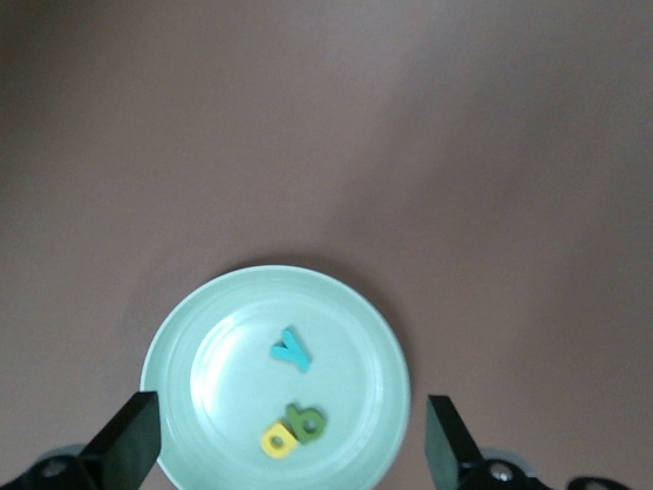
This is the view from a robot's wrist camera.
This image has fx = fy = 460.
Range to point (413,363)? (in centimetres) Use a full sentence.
Point (413,363) lies at roughly 36.0 cm from the camera.
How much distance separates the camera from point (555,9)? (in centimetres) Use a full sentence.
From where the picture was taken, point (555,9) is about 34.8 cm away.
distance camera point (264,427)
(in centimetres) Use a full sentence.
The camera depth at point (264,427) is 35.7 cm.
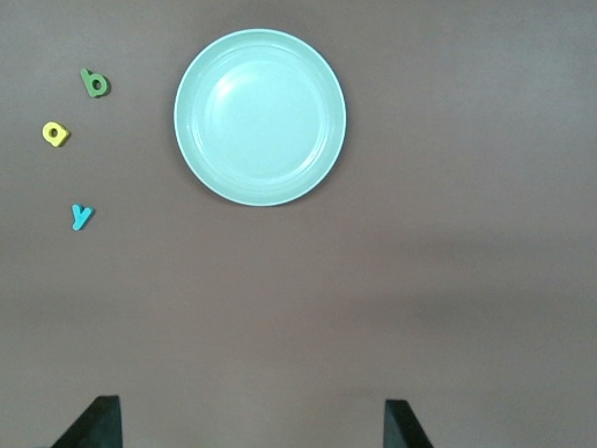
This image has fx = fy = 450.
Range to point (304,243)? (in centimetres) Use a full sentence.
Point (304,243) lies at roughly 58.1 cm from the camera.
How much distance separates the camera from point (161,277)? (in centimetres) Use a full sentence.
From where the picture was taken, point (161,277) is about 58.2 cm away.
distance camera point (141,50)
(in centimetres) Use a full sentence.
The camera depth at point (141,50) is 52.3 cm.
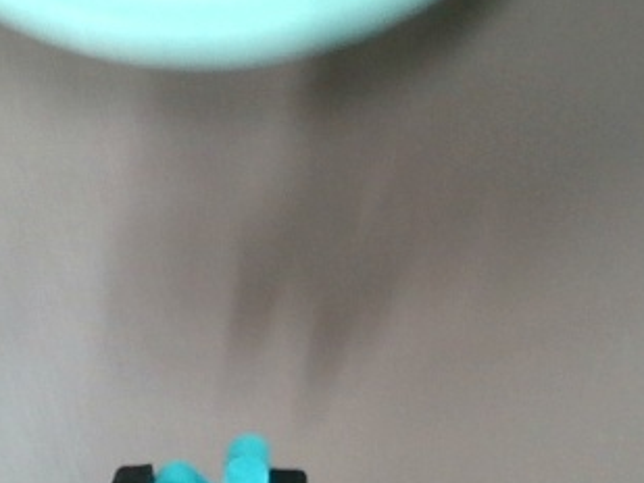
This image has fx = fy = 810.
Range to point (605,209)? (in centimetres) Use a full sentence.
Point (605,209) lies at roughly 21.7 cm from the camera.
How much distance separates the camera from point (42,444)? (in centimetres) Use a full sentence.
From where the picture was taken, point (42,444) is about 21.5 cm away.
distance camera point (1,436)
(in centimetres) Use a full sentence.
The camera depth at point (1,436) is 21.4 cm.
